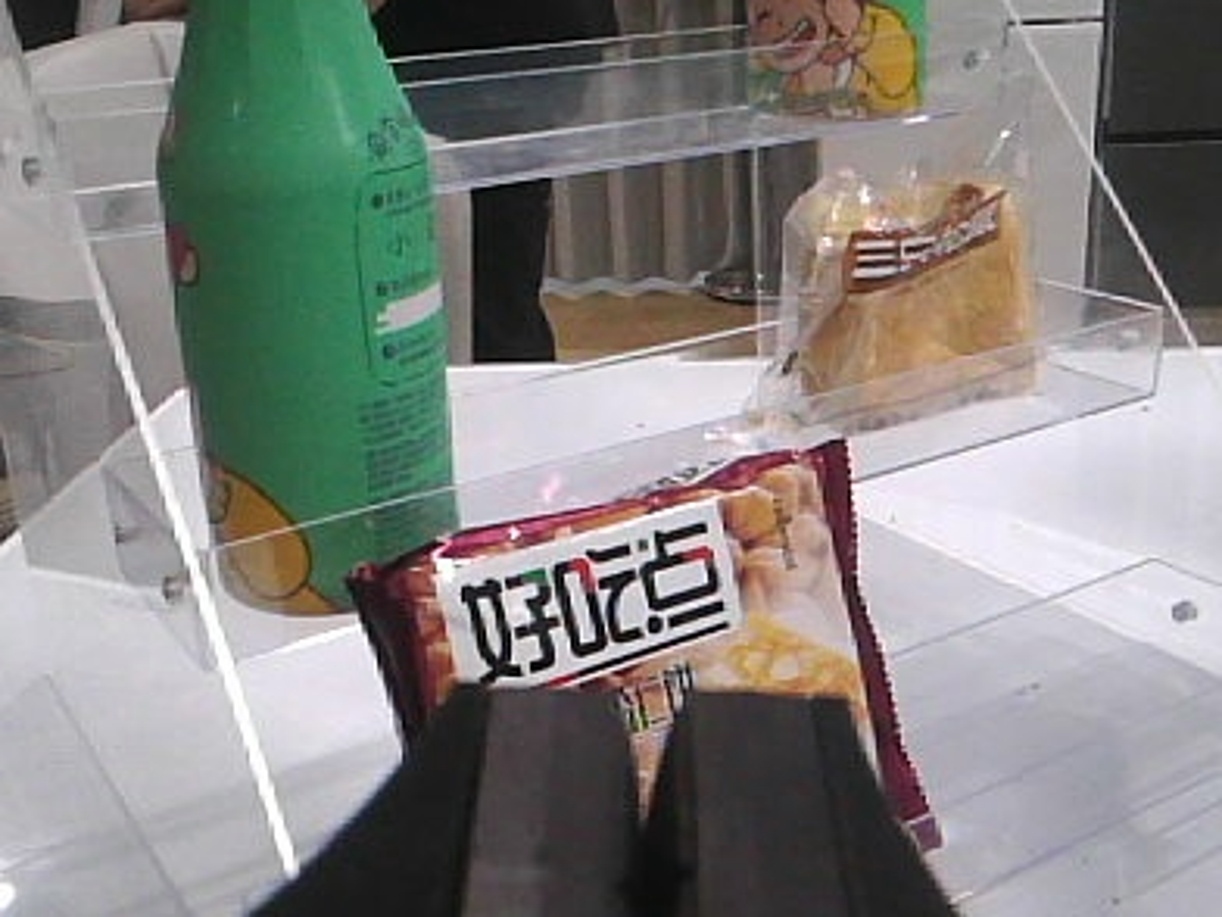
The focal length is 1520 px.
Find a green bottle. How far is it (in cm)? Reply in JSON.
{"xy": [300, 241], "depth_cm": 35.7}
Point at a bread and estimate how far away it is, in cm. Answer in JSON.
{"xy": [905, 297], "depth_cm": 47.2}
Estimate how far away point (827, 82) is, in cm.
53.3
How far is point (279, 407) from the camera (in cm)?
37.0
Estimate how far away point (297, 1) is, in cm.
35.1
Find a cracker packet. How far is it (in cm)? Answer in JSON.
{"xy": [643, 631], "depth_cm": 37.8}
